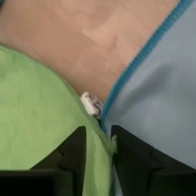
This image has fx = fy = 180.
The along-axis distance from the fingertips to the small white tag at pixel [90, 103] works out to 3.7 centimetres.
